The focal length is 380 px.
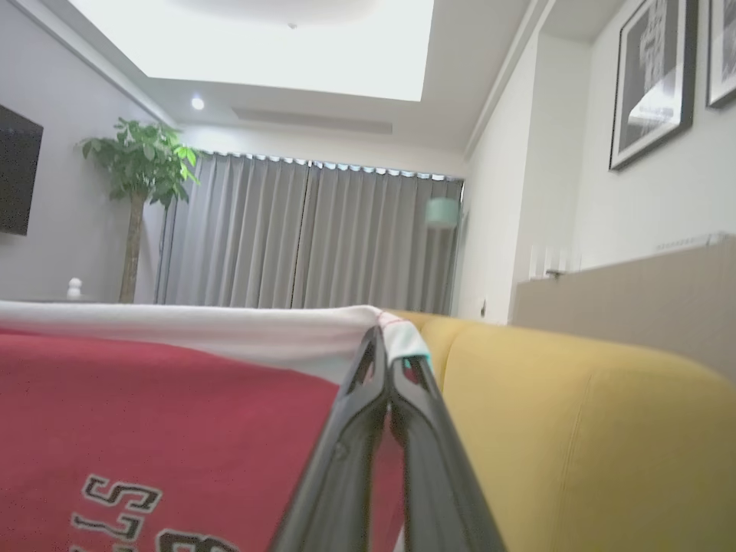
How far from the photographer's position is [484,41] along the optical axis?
2.393 m

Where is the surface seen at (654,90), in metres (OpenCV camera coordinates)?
(0.981, -0.640, 1.269)

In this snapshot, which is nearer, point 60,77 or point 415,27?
point 415,27

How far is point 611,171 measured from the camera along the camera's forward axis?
1.542 meters

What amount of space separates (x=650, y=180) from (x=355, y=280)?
2.803 meters

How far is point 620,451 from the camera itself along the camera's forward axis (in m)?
0.472

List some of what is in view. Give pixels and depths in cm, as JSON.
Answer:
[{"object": "leafy plant", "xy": [141, 162], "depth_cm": 304.0}]

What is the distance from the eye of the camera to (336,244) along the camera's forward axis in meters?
3.874

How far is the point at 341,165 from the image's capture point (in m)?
3.949

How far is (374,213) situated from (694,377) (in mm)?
3500

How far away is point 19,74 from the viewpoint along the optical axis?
7.781ft

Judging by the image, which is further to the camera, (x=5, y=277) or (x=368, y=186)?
(x=368, y=186)

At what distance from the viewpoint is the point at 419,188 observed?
12.845 ft

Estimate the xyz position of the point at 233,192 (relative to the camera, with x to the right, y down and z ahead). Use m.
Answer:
(-1.371, -0.850, 3.997)

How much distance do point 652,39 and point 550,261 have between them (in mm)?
893

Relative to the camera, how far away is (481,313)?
92.06 inches

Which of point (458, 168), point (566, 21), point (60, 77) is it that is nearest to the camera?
point (566, 21)

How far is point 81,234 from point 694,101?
3687 mm
